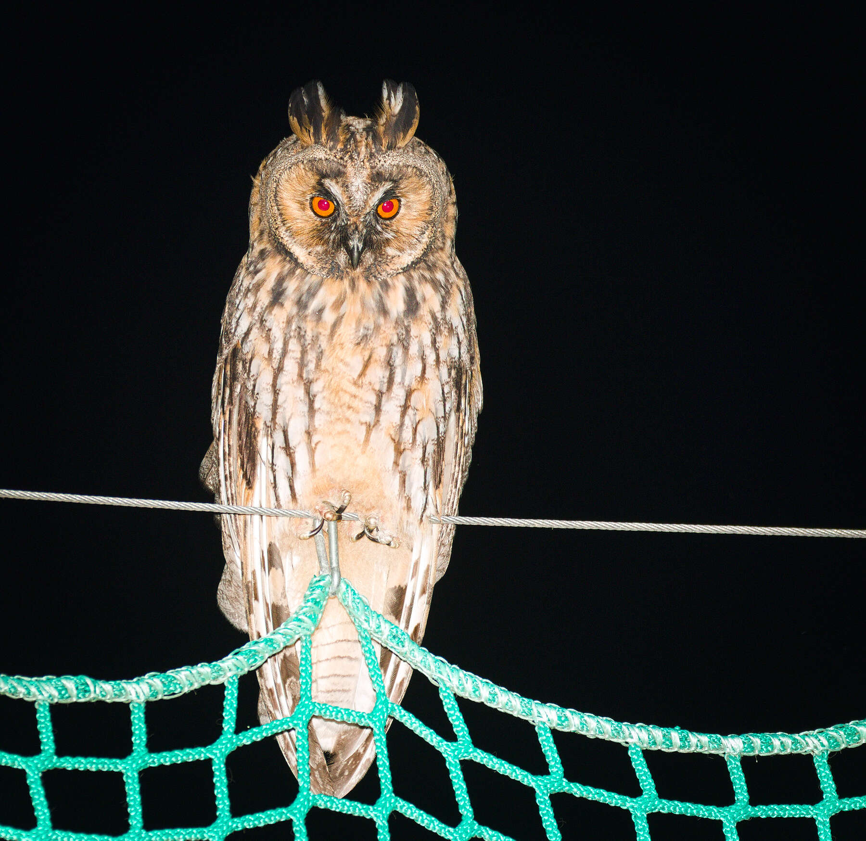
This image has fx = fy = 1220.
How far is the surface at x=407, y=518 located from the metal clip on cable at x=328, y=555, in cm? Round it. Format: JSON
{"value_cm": 10}

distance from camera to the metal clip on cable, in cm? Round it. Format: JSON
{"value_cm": 64}

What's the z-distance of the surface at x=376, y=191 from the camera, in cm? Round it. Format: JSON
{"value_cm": 71}

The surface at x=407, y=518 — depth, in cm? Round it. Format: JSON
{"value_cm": 73}

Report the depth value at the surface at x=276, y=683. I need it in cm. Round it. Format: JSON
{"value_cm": 74}

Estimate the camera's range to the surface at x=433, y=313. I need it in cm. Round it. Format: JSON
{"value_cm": 72}

